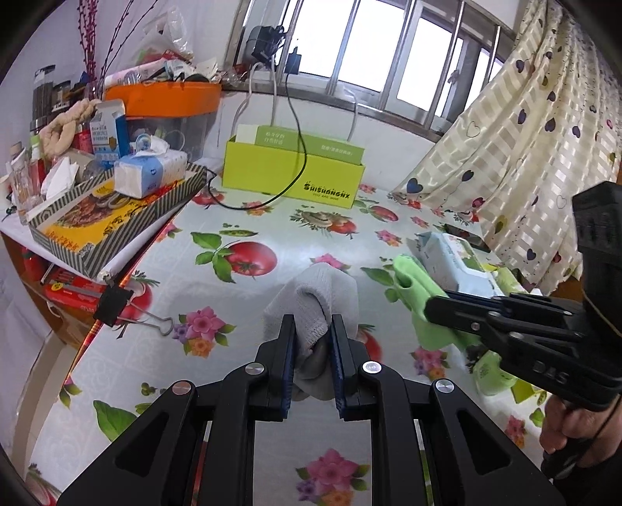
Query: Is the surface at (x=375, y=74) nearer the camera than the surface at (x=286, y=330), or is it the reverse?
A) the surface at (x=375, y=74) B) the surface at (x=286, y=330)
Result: B) the surface at (x=286, y=330)
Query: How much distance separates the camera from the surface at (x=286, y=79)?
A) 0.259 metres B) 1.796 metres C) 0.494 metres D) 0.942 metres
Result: C) 0.494 metres
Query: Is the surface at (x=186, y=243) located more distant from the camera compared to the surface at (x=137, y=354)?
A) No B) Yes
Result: B) Yes
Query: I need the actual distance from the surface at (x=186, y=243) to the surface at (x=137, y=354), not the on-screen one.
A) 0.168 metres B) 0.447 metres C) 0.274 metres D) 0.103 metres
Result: A) 0.168 metres
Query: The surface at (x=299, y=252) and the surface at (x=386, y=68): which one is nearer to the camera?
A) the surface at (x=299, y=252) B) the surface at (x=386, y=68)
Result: A) the surface at (x=299, y=252)
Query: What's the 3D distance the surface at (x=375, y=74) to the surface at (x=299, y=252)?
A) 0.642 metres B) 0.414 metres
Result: A) 0.642 metres
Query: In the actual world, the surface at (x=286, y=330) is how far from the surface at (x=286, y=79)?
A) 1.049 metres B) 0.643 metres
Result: B) 0.643 metres
